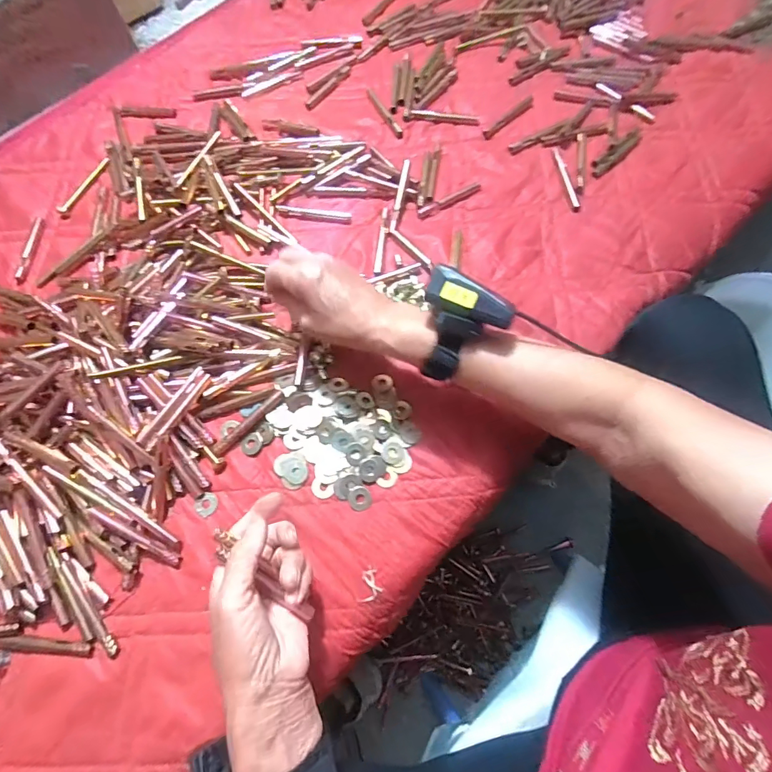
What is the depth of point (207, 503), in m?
0.388
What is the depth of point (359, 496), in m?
0.391
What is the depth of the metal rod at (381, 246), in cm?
48.0
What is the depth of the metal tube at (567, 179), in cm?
50.2
